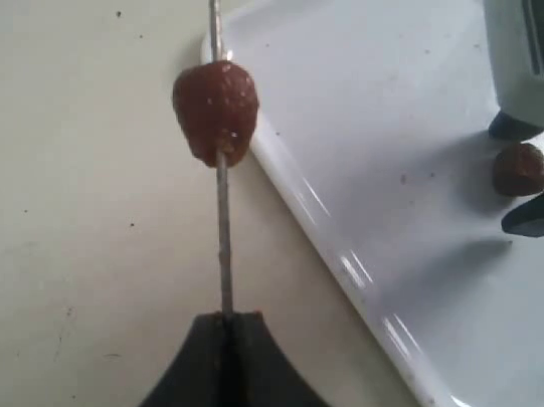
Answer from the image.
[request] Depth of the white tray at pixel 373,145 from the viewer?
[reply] 273mm.
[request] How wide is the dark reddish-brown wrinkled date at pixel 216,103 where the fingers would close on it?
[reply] 19mm.
